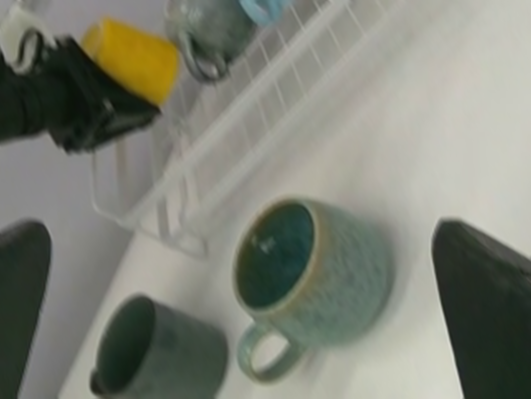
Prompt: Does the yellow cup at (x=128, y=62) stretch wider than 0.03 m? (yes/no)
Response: Yes.

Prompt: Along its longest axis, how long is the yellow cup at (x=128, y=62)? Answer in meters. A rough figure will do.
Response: About 0.10 m.

